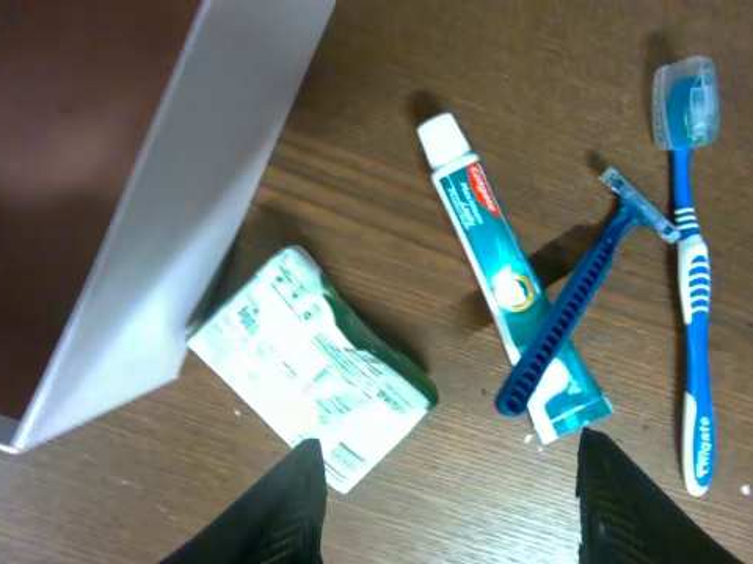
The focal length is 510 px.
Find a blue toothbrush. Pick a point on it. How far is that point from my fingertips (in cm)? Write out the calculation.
Where the fingertips would meet: at (430, 466), depth ≈ 9.5 cm
Blue toothbrush: at (684, 85), depth ≈ 20.8 cm
Ahead = object depth - fingertip depth = 20.8 - 9.5 = 11.3 cm
Right of the fingertips ≈ 10.4 cm
Down from the fingertips ≈ -11.5 cm
Distance = sqrt(ahead^2 + right^2 + down^2) = sqrt(11.3^2 + 10.4^2 + (-11.5)^2) = 19.2 cm
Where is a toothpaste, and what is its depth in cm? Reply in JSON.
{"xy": [570, 404], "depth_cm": 22.0}
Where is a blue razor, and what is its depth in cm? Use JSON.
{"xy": [636, 212], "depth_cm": 22.0}
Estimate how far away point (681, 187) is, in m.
0.226
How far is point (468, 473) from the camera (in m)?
0.227
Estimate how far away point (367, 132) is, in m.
0.223
